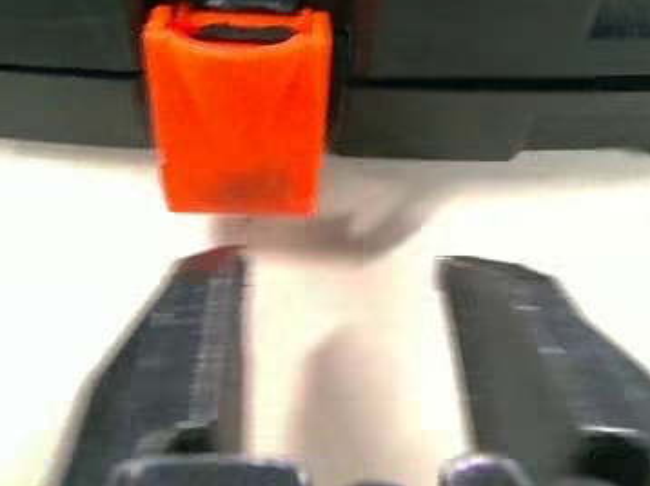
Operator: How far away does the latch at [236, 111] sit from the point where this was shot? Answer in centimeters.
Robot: 10.8 cm
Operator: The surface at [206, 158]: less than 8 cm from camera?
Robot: no
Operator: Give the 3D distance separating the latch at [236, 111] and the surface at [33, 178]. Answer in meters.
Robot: 0.059 m
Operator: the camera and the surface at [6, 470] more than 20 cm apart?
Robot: no
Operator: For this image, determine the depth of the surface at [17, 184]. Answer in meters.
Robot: 0.144 m
